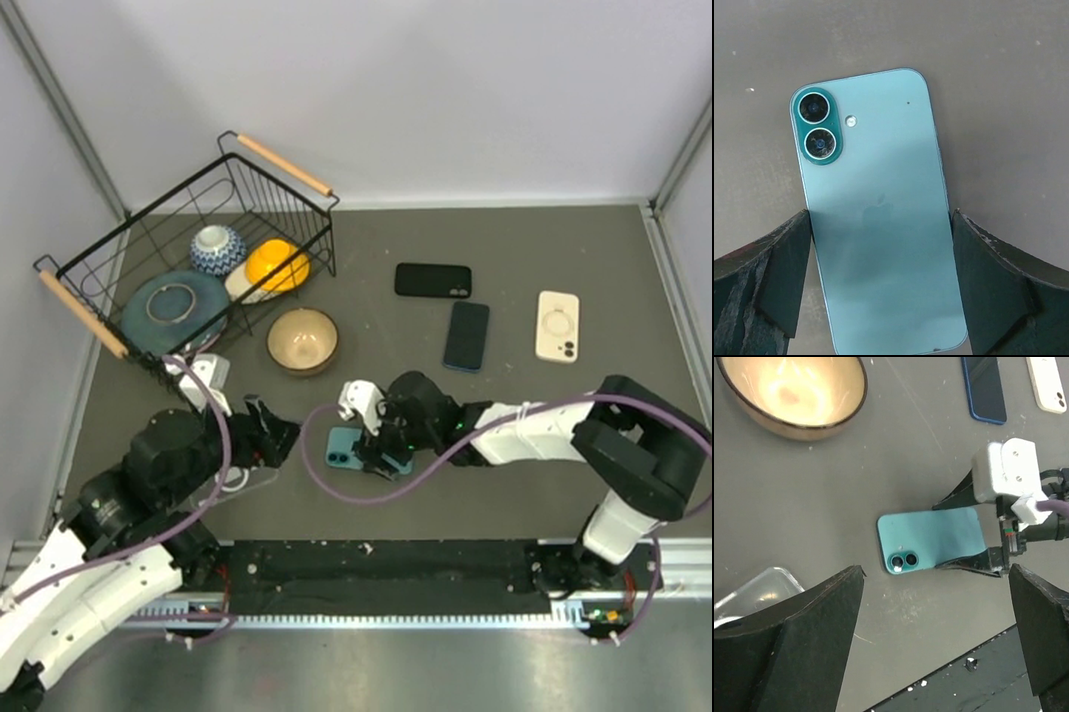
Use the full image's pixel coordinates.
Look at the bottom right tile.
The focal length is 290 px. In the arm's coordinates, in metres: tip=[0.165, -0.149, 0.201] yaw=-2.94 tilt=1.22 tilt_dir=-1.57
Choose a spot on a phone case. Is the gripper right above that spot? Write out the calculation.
Phone case: pixel (744, 594)
Spot straight below the gripper: (853, 597)
Error right in the picture ≈ -0.100 m
Error up in the picture ≈ -0.001 m
Picture right, in the arm's axes = (cos(yaw), sin(yaw)) = (cos(-2.94), sin(-2.94)) = (-0.980, -0.200)
Picture up, in the arm's axes = (-sin(yaw), cos(yaw)) = (0.200, -0.980)
Move = error right × picture right + error up × picture up = -0.100 × (-0.980, -0.200) + (-0.001) × (0.200, -0.980) = (0.098, 0.021) m
Target = tip + move = (0.165, -0.149) + (0.098, 0.021) = (0.263, -0.128) m
Length of the move = √(0.098² + 0.021²) = 0.100 m
Lined up (within 0.02 m)? 0.100 ≥ 0.02, so no
